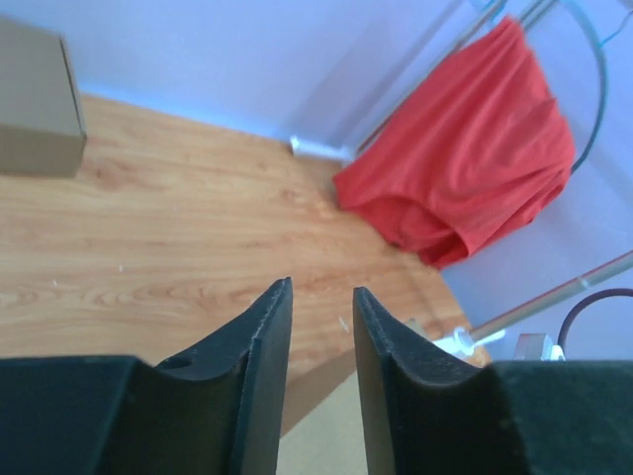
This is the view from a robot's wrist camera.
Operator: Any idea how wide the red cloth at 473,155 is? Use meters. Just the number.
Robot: 0.391
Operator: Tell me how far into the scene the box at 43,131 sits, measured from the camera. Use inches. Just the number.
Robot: 15.5
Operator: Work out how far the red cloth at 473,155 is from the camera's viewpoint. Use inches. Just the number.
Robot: 26.3
